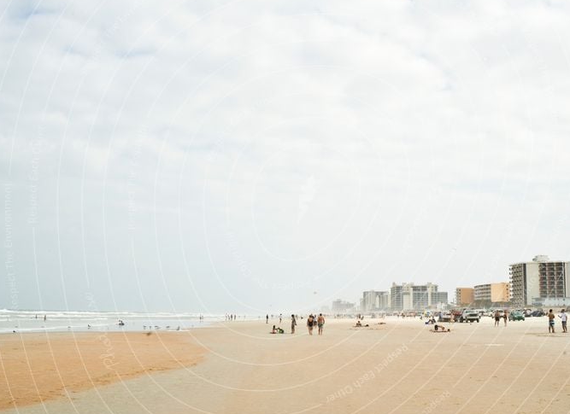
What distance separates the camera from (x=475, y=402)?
14806 millimetres

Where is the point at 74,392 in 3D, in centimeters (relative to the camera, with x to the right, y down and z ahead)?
(-746, 660, 1862)

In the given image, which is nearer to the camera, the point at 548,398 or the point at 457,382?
the point at 548,398

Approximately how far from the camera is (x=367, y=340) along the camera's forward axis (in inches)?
1857

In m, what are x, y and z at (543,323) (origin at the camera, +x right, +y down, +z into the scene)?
(38.42, 17.37, 75.26)

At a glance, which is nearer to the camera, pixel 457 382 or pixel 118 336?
pixel 457 382

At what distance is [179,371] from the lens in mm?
24369

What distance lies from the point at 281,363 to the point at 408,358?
7119 mm

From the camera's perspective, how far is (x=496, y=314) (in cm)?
6751

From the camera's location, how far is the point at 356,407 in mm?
14158

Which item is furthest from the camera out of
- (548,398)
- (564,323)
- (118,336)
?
(118,336)

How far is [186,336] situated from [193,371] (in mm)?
36578

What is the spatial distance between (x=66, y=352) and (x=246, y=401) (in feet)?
84.8

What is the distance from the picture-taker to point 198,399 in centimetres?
1632

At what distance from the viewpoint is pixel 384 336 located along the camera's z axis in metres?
53.0

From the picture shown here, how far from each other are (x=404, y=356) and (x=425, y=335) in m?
24.0

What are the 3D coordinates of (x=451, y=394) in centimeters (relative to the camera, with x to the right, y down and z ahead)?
(526, 594, 1606)

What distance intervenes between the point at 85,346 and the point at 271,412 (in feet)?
105

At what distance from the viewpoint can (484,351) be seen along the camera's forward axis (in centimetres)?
3261

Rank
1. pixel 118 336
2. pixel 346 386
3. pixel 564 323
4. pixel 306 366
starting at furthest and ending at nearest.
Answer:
pixel 118 336
pixel 564 323
pixel 306 366
pixel 346 386

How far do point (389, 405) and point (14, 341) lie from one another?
1770 inches

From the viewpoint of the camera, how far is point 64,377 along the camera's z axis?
22.9 meters

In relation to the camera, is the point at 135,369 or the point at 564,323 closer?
the point at 135,369
